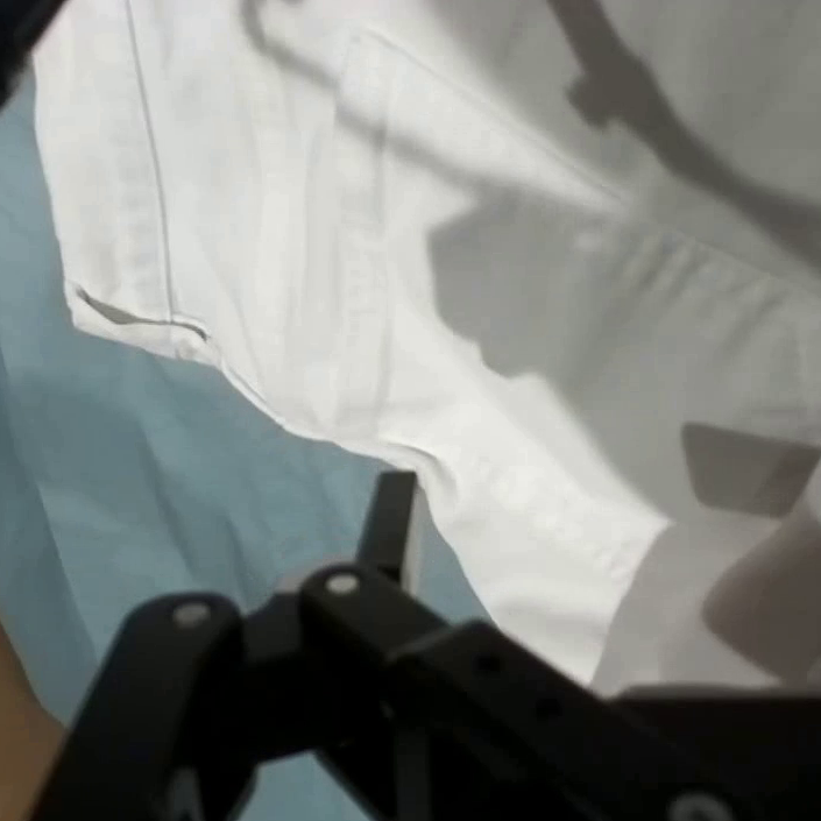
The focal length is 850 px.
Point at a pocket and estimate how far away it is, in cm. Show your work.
Position in the image: (627, 339)
Edges: (334, 161), (795, 447)
Size in pixels = √((795 − 334)² + (447 − 161)²) = 543 px
Physical size ≈ 15.6 cm
Depth = focal length × physical size / size in pixels = 850 × 15.6 / 543 = 24.4 cm
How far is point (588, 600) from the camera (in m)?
0.310
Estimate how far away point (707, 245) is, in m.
0.226
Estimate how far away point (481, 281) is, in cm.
25.7
